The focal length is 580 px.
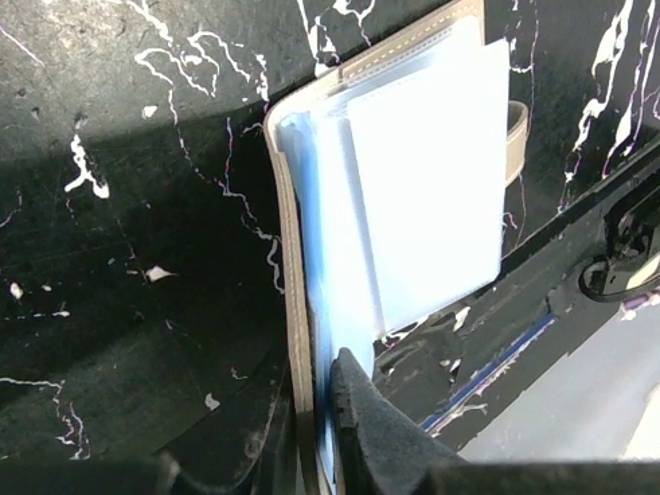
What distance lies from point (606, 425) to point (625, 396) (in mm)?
37

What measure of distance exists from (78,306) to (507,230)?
192mm

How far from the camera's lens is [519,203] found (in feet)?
0.865

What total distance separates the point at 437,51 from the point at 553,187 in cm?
12.7

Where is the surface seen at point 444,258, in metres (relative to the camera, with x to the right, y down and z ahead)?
(0.041, 0.004, 0.210)

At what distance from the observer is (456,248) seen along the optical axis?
0.691ft

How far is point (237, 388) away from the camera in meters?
0.193

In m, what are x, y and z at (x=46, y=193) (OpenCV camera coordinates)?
(-0.061, -0.012, 0.125)

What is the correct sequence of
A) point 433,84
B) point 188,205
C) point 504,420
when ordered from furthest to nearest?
1. point 504,420
2. point 433,84
3. point 188,205

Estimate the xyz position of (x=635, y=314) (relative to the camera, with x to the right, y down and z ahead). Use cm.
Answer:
(24.6, 5.4, 46.7)

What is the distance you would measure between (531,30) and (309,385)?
16.0cm

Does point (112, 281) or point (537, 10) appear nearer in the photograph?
point (112, 281)

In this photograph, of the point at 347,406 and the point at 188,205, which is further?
the point at 188,205

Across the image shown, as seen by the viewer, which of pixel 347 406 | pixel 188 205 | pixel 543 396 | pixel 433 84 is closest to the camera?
pixel 347 406

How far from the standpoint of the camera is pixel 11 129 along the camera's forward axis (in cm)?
11.5

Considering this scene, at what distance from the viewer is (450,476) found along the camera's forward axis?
0.032 metres

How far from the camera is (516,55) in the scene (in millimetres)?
213

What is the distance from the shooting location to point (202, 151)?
0.146m

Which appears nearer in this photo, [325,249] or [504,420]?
[325,249]

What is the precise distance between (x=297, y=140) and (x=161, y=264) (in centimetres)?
4.8

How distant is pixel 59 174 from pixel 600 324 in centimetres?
39.6

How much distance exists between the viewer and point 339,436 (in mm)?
90

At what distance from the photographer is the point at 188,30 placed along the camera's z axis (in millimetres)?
131
